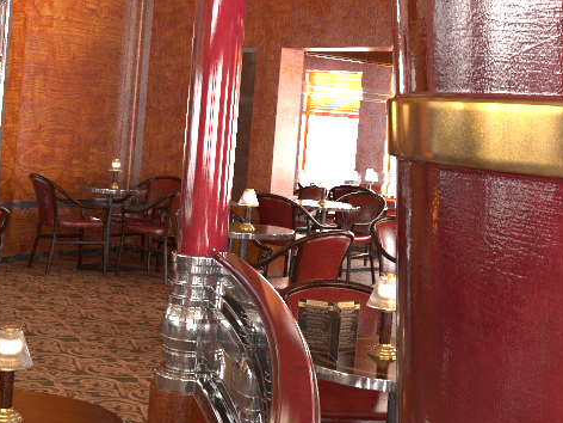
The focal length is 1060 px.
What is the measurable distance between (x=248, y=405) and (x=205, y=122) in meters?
1.24

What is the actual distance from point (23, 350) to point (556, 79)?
8.97 feet

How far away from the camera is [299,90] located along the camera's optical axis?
30.8ft

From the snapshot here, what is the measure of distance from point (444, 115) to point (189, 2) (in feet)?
32.9

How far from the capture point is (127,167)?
10.6m

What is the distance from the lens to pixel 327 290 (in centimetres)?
414

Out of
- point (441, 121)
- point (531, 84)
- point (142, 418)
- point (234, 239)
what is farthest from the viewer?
point (234, 239)

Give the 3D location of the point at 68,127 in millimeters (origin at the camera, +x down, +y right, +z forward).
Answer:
(-785, -1972, 9884)

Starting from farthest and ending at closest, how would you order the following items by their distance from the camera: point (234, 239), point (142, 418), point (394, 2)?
point (234, 239) > point (142, 418) > point (394, 2)

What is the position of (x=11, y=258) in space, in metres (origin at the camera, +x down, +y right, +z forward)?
(0.41, -2.38, 9.50)

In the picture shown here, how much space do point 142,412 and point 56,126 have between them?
16.9 ft

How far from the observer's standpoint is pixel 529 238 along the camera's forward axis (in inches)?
11.7

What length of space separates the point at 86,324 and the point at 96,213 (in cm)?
344

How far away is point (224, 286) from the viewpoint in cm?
401

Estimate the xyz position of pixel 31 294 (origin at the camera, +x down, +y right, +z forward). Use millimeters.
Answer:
(601, -1832, 7941)

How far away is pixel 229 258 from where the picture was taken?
4.12 m

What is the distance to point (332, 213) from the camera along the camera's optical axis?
10.1 m

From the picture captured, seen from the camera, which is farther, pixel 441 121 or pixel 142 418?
pixel 142 418

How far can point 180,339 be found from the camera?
14.0 feet

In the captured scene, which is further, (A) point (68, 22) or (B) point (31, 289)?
(A) point (68, 22)

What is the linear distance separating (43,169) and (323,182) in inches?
101

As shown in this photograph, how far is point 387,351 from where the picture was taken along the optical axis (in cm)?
327

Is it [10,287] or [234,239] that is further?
[234,239]
